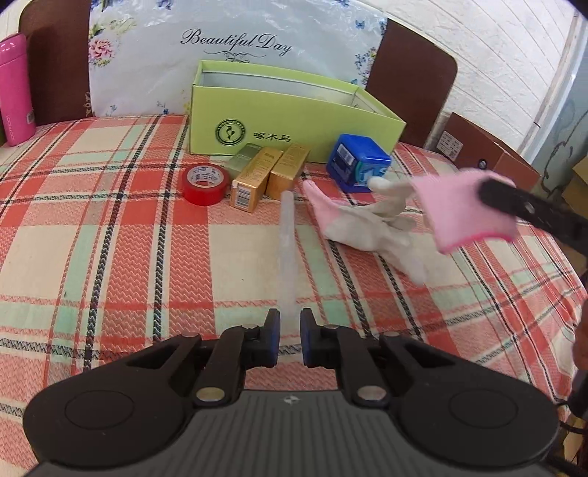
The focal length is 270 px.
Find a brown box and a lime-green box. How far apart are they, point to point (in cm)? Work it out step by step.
Brown box: at (248, 188), depth ≈ 23.7 cm
Lime-green box: at (241, 103), depth ≈ 25.9 cm
Offset across the image ≈ 10.2 cm
Depth offset = 25.9 - 23.7 = 2.2 cm
Total distance = √(offset across the image² + depth offset²) = √(10.2² + 2.2²) = 10.4 cm
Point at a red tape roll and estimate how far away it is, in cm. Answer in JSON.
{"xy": [205, 182], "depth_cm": 24.6}
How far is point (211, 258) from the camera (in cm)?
21.1
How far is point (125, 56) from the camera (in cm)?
27.9
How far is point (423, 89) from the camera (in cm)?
43.8
